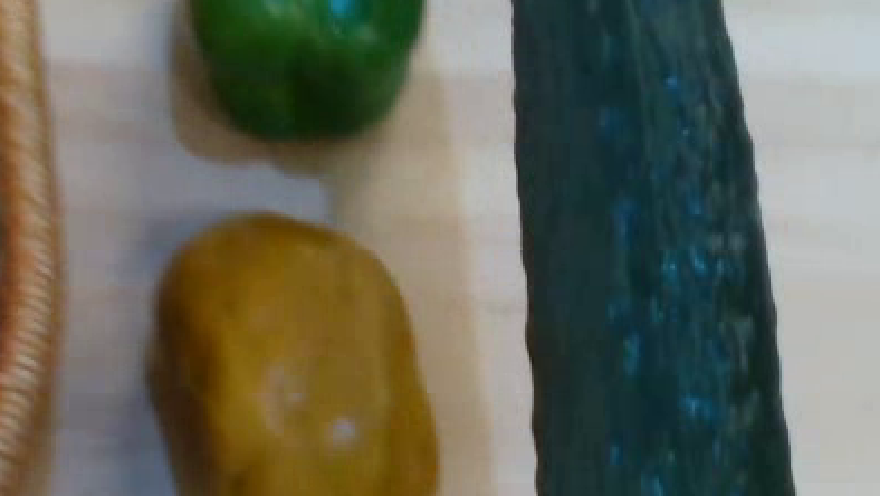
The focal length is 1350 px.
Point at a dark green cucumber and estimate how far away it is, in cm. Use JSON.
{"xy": [662, 439], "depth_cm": 16.0}
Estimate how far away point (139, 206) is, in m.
0.376
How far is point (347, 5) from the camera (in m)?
0.346
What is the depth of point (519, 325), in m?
0.370
